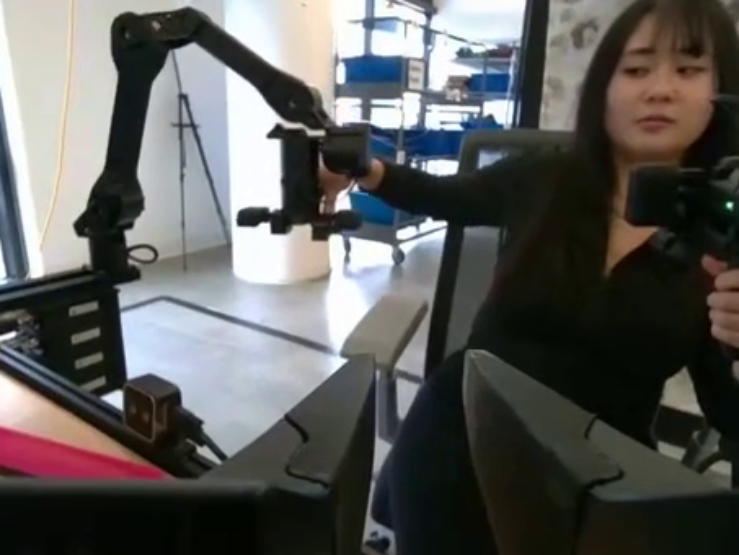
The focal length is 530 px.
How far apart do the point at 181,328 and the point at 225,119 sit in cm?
163.2

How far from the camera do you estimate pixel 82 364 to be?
2.708 feet

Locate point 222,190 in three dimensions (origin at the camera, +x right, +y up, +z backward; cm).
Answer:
(-108.2, 64.2, -386.8)

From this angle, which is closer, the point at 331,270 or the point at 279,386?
the point at 279,386

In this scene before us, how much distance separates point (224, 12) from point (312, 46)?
1.932 ft

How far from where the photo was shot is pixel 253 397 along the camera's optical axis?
7.330 feet

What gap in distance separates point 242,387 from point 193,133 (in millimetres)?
2099

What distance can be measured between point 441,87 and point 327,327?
2105 millimetres

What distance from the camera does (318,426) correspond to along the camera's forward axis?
7.2 cm

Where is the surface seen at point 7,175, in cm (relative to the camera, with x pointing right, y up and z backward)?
(-209.0, 58.8, -298.5)

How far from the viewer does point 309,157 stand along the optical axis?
24.63 inches

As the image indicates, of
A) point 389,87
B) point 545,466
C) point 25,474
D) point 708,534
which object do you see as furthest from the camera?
point 389,87

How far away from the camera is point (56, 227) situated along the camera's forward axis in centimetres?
303.3

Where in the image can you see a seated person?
[601,294]

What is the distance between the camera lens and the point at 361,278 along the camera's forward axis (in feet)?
13.109

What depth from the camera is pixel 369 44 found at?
382.9cm

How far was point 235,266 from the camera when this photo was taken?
12.610ft

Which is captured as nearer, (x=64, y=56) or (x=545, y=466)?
(x=545, y=466)
